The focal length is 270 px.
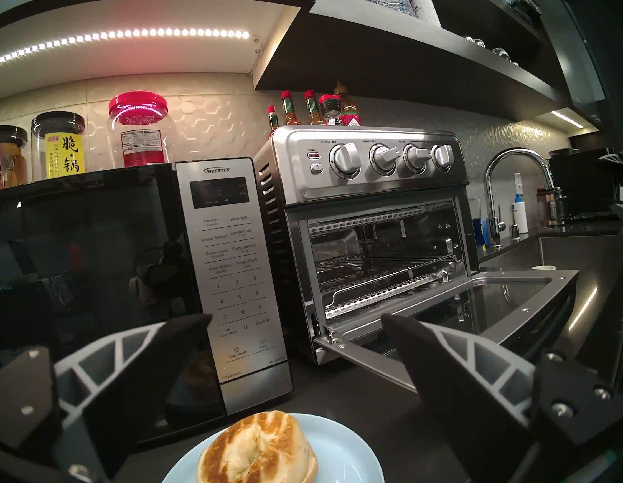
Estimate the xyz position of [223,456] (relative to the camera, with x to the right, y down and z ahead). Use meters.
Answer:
(-0.071, 0.177, 0.193)

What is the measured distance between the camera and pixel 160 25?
1.446 feet

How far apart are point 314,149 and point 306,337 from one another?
9.96 inches

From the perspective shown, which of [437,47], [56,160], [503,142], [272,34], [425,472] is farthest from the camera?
[503,142]

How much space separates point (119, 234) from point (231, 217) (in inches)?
4.51

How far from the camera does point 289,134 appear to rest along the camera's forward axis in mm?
346

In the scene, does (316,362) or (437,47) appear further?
(437,47)

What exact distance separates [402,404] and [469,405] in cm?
27.2

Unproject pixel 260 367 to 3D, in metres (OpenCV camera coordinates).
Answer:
(-0.058, 0.147, 0.302)

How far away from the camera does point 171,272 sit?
0.867ft

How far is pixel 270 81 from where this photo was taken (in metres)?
0.687

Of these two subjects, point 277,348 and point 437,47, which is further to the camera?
point 437,47

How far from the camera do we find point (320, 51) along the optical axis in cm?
59.5

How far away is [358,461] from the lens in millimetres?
206

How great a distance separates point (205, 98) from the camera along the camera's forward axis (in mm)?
654

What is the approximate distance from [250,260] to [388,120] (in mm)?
842

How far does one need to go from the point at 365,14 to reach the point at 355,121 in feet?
0.759

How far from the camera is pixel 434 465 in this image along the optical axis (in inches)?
7.70

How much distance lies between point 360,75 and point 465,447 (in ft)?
2.825

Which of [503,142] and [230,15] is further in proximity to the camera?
[503,142]

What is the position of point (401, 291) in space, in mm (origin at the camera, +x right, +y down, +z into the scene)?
(166, 90, 488)

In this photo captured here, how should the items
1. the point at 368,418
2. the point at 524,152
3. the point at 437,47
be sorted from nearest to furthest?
the point at 368,418, the point at 437,47, the point at 524,152

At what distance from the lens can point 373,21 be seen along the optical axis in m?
0.532
